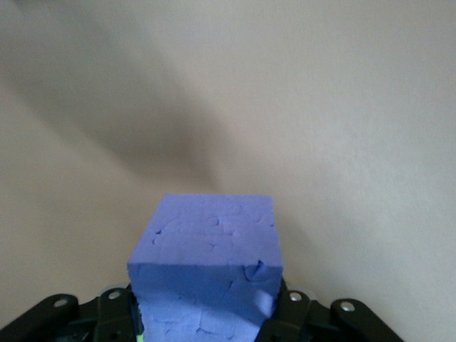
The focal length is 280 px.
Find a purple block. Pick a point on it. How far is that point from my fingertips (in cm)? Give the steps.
Where the fingertips would meet: pixel (212, 278), depth ≈ 16.4 cm
Purple block: pixel (206, 267), depth ≈ 10.5 cm
Forward = object depth - fingertip depth = 10.5 - 16.4 = -5.9 cm
Right of the fingertips ≈ 0.1 cm
Down from the fingertips ≈ -2.7 cm
Straight-line distance = sqrt(forward^2 + right^2 + down^2) = sqrt((-5.9)^2 + 0.1^2 + (-2.7)^2) = 6.5 cm
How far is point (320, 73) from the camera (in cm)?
22.8
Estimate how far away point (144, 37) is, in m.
0.225
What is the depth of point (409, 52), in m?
0.220
